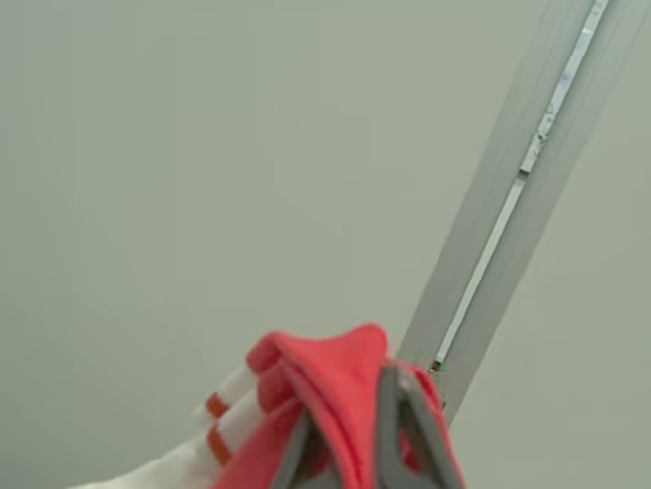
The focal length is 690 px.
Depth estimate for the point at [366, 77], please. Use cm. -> I'd estimate 65.6 cm.
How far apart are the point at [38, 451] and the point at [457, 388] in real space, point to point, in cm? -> About 47.4 cm.
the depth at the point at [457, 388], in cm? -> Approximately 64.4 cm.
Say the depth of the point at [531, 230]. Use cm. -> Somewhere near 62.6 cm.
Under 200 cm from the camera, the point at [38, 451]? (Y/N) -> Y
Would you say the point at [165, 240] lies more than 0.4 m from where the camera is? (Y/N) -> Y
